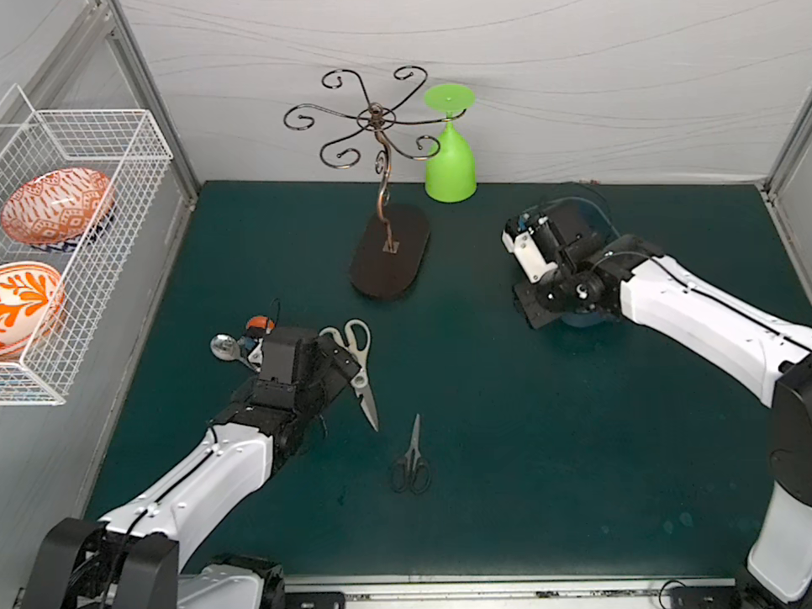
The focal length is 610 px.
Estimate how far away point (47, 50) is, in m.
0.85
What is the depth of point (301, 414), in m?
0.69
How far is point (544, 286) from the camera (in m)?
0.79
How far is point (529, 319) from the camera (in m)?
0.80
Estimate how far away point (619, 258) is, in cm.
64.6
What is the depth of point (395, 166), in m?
0.98
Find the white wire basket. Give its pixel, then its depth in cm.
(17, 254), 71.9 cm
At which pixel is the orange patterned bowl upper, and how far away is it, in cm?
(50, 209), 73.6 cm
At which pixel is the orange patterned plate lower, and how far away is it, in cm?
(20, 304), 65.3 cm
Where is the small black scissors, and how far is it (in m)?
(409, 471), 0.872 m
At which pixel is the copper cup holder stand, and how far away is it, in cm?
(389, 260), 110.8 cm
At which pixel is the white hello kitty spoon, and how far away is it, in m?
(227, 349), 0.982 m
